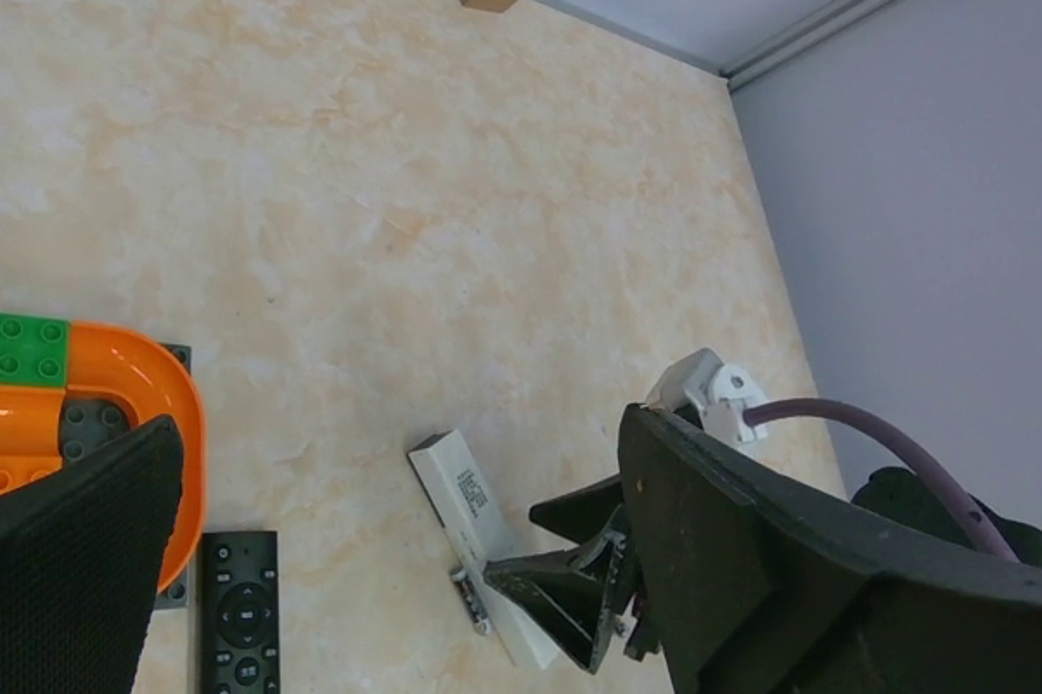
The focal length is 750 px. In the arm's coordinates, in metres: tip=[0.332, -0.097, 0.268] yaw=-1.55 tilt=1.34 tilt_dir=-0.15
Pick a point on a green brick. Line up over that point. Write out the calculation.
Green brick: at (23, 338)
Spot straight below the gripper: (89, 556)
Gap right in the picture ≈ -0.050 m
Gap up in the picture ≈ 0.083 m
Picture right, in the arm's axes = (cos(yaw), sin(yaw)) = (cos(-1.55), sin(-1.55)) = (0.021, -1.000)
Picture up, in the arm's axes = (-sin(yaw), cos(yaw)) = (1.000, 0.021)
Move = gap right × picture right + gap up × picture up = -0.050 × (0.021, -1.000) + 0.083 × (1.000, 0.021) = (0.082, 0.052) m
Target = tip + move = (0.332, -0.097) + (0.082, 0.052) = (0.414, -0.045) m
Length of the move = √(0.082² + 0.052²) = 0.097 m
Lined up already (within 0.02 m)? 0.097 ≥ 0.02, so no
